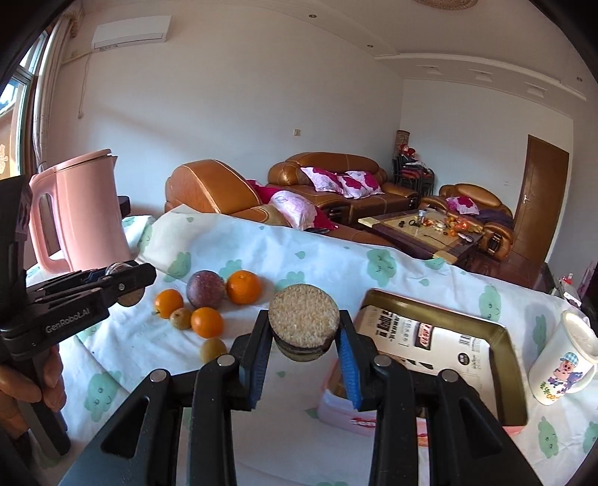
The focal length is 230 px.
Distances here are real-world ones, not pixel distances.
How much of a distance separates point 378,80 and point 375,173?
183.4 centimetres

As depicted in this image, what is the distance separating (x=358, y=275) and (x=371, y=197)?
8.673 feet

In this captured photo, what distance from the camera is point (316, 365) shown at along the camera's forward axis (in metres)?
0.21

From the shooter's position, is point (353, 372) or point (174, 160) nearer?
point (353, 372)

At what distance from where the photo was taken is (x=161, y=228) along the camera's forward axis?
1.178 ft

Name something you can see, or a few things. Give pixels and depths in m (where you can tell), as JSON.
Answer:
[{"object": "white cartoon mug", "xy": [564, 366]}, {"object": "pink kettle", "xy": [86, 217]}, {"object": "open pink box", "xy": [429, 308], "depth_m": 0.237}, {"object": "passion fruit", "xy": [205, 289], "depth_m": 0.252}]

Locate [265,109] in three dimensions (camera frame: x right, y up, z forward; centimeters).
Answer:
(-41.9, 170.7, 223.2)

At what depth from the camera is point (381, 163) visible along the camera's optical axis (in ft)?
12.69

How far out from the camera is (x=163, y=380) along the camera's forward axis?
6.1 centimetres

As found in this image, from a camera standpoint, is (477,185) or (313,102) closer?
(313,102)

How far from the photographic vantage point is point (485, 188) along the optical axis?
2.91m

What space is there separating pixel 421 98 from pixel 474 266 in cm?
342.0

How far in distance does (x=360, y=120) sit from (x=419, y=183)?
1439 millimetres

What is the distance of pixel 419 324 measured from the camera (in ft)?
0.82

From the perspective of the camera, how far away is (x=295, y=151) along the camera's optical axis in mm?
2738

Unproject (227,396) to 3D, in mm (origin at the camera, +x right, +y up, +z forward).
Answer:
(-25, -46, 64)

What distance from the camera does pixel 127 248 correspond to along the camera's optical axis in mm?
337

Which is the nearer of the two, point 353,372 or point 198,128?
point 353,372
